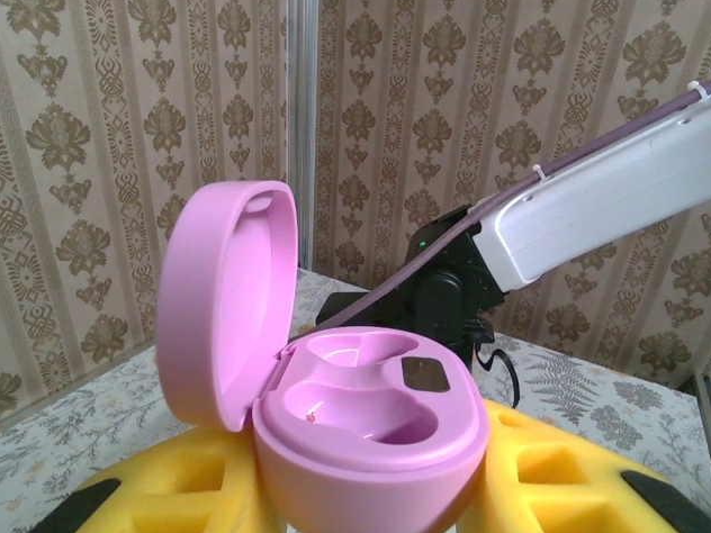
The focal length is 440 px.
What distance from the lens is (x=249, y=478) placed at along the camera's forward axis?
63mm

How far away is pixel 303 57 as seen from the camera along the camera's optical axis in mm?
776

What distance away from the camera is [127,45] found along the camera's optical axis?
53.2 centimetres

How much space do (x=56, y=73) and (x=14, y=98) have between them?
0.05 metres

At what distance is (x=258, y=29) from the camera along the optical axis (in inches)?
27.70

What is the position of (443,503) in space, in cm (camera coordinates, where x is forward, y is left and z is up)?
(6.1, -1.3, -3.3)

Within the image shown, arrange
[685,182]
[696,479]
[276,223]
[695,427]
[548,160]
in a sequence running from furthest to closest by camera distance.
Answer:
[548,160] > [695,427] > [696,479] > [685,182] > [276,223]

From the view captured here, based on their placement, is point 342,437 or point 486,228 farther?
point 486,228

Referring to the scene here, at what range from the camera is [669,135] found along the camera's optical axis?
247 mm

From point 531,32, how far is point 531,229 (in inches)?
18.39

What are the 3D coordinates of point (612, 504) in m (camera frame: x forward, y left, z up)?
(0.055, -0.033, -0.030)

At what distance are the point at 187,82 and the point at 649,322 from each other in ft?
2.53

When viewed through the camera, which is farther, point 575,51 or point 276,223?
point 575,51

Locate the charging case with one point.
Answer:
(368, 434)

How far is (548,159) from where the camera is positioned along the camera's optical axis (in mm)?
654

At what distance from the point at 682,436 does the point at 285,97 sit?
0.80m

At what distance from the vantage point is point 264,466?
6.5cm

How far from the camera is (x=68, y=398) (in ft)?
1.74
